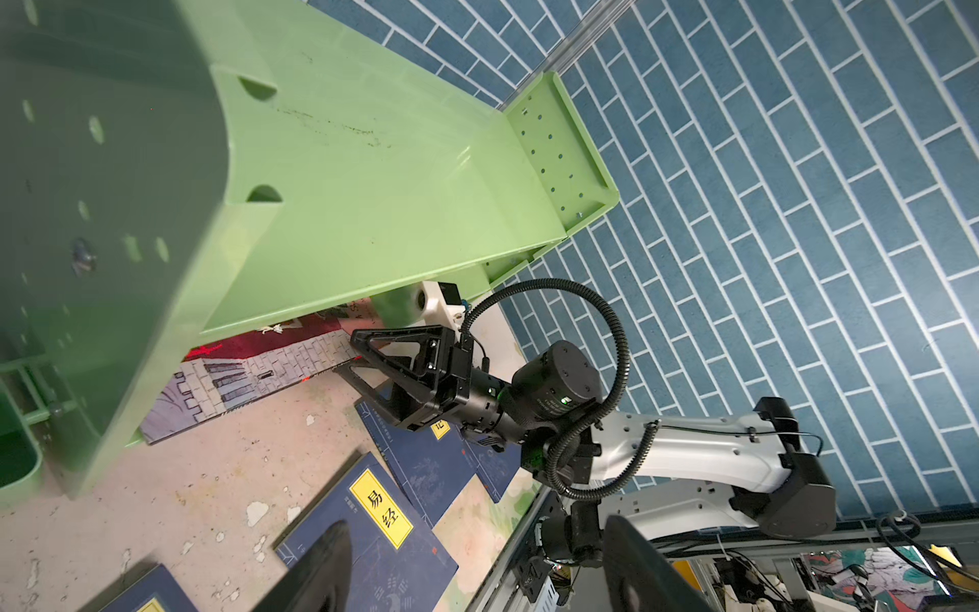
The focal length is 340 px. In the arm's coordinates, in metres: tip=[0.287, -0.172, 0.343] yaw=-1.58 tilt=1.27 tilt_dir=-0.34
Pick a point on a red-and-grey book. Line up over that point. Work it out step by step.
Red-and-grey book: pixel (254, 365)
Going straight down, the gripper lands at: (178, 593)
Offset right in the image: about -0.032 m, after correcting for the viewing angle (in raw pixels, the point is right of the landing spot)
Offset up in the image: about 0.131 m
Image right, in the arm's axes = (cos(yaw), sin(yaw)) = (cos(-1.58), sin(-1.58)) = (-0.009, -1.000)
Image up, in the arm's axes = (-sin(yaw), cos(yaw)) = (1.000, -0.009)
Move = offset right * image right + offset up * image up = -0.032 * (-0.009, -1.000) + 0.131 * (1.000, -0.009) = (0.131, 0.031) m
New position = tip + move = (0.287, -0.172) + (0.131, 0.031) = (0.418, -0.141) m
Length of the move = sqrt(0.131^2 + 0.031^2) = 0.135 m
Lined up already (within 0.02 m)? 0.135 >= 0.02, so no
